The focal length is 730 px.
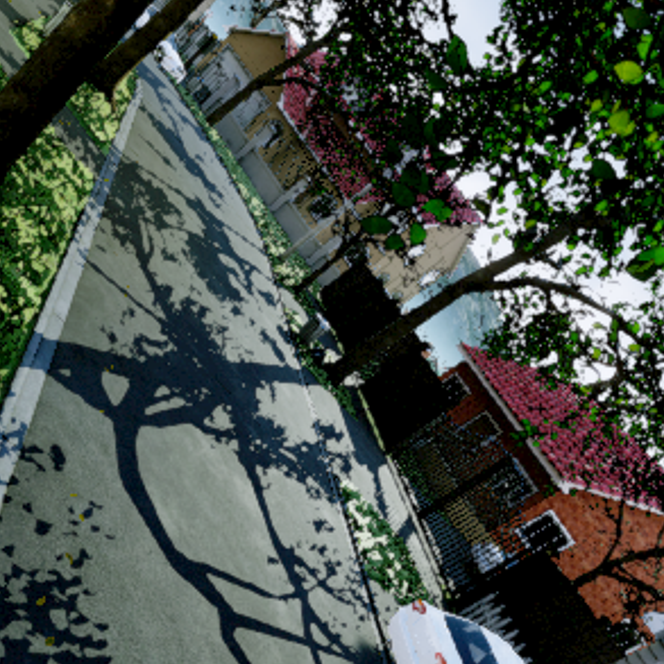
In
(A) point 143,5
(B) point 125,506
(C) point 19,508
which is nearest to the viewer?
(C) point 19,508

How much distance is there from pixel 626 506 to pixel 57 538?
23463 mm

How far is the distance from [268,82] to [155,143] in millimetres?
17881

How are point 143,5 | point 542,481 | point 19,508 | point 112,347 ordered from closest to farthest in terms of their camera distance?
point 19,508 < point 143,5 < point 112,347 < point 542,481

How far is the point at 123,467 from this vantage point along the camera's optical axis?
7246mm

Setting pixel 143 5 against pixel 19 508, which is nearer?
pixel 19 508

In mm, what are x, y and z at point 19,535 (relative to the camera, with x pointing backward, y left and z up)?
(-5114, 2378, -1535)

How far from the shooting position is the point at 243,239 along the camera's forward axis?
83.6 feet

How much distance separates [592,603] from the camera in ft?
88.1

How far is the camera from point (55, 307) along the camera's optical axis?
852 centimetres

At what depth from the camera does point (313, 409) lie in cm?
1775

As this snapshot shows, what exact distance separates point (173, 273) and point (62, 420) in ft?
25.2

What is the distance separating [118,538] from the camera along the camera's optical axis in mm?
6261

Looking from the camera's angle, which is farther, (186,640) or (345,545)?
(345,545)

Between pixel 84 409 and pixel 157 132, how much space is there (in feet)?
59.1

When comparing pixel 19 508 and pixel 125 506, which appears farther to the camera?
pixel 125 506

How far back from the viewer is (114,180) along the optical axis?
49.5 feet

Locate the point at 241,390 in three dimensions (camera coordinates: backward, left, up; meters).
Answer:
(-13.03, 1.66, -1.11)

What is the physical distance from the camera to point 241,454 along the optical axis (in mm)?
10744

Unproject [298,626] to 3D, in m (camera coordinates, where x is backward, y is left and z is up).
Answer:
(-8.38, 0.41, -3.61)

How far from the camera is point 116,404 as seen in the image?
813 centimetres

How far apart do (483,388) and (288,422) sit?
1775 centimetres

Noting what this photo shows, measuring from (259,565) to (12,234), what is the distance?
4929mm
